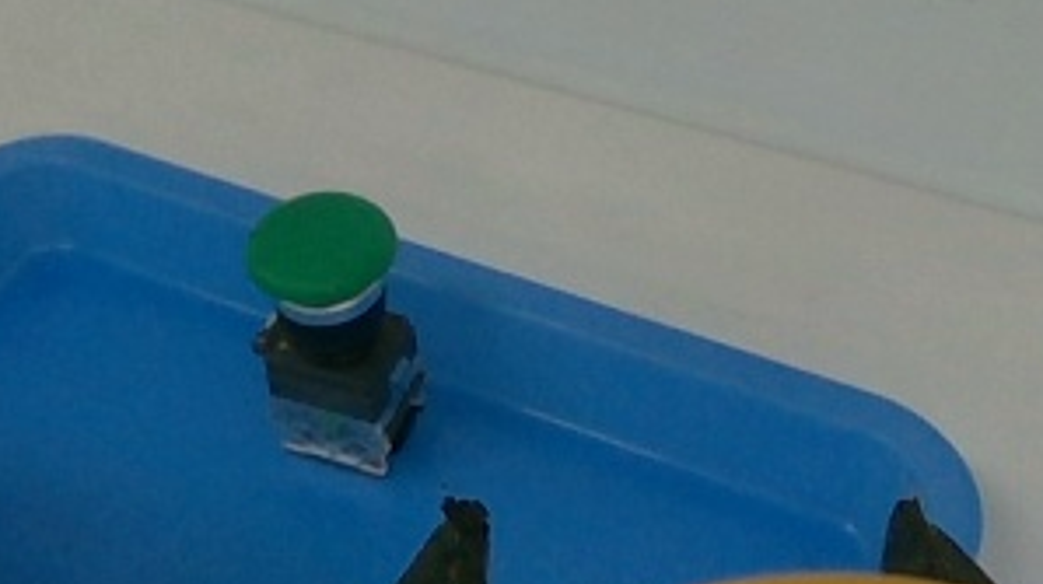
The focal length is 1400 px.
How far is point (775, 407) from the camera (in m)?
0.370
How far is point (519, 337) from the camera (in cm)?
39.4
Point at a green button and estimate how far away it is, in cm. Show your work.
Position in the image: (323, 250)
Endpoints: (250, 250), (393, 250)
Apparent span = 393 - 250 = 143 px
Actual span ≈ 3.6 cm
Depth = focal length × actual span / apparent span = 1400 × 3.6 / 143 = 35.2 cm
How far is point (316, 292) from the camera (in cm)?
33.9
